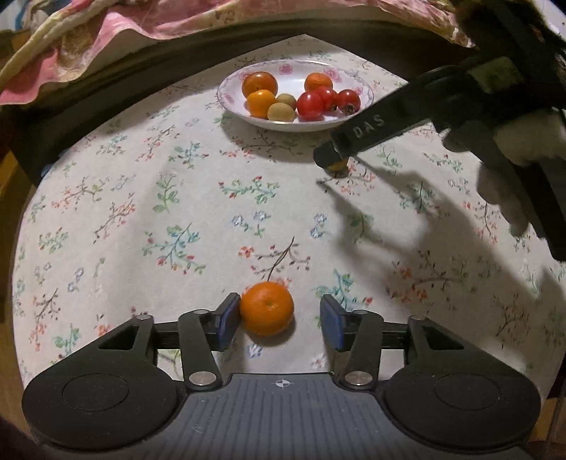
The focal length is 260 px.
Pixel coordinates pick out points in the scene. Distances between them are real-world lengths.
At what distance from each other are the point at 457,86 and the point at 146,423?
162 millimetres

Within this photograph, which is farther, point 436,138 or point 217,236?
point 436,138

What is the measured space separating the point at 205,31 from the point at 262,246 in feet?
1.178

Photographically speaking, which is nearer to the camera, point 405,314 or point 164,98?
point 405,314

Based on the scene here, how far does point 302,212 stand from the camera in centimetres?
21.2

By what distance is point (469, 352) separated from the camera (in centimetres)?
6.1

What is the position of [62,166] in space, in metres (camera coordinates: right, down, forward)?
(-0.297, -0.099, 0.254)

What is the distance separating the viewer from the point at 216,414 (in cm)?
4.8

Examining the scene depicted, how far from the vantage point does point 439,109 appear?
0.095 m

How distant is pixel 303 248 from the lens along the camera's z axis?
19.3 cm

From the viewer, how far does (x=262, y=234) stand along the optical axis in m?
0.200

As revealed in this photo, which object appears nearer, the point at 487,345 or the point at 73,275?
the point at 487,345

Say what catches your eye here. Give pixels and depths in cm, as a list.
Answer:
- tangerine (267, 309): 13.8 cm

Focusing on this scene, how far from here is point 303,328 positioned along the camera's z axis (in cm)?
16.0

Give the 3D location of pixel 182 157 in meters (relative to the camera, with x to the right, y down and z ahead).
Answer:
(-0.102, -0.084, 0.248)

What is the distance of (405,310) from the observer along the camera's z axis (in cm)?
16.5

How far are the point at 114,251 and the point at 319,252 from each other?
0.521 ft

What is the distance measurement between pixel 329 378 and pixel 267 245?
5.49 inches
